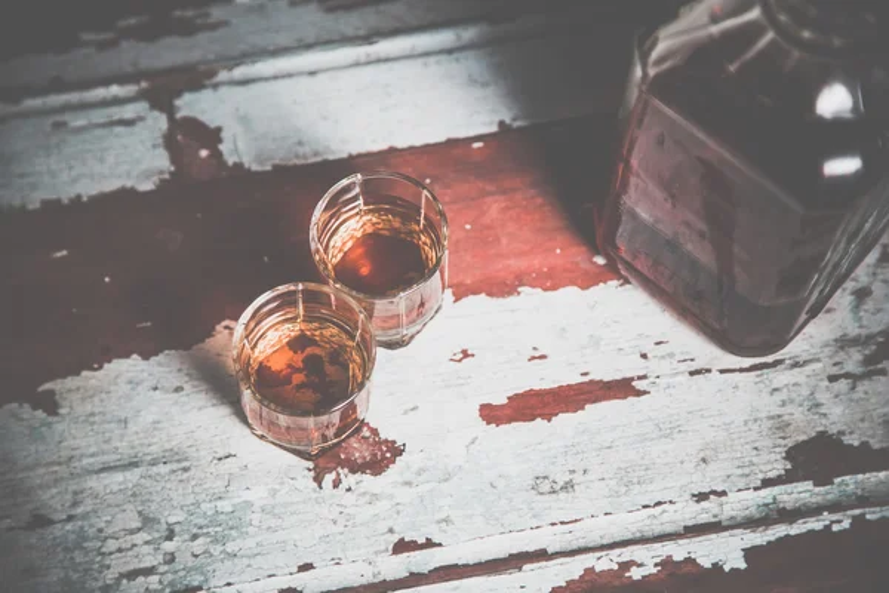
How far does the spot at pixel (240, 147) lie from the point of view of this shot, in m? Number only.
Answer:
0.652
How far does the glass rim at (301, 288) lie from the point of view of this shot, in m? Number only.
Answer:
0.589
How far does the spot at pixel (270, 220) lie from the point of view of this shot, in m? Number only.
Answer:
0.636
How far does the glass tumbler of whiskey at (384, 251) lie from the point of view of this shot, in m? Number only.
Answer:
0.626
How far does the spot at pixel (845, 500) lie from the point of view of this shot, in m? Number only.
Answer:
0.595
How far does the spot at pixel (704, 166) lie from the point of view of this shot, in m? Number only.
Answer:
0.552
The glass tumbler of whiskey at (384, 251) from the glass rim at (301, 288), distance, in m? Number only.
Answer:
0.054
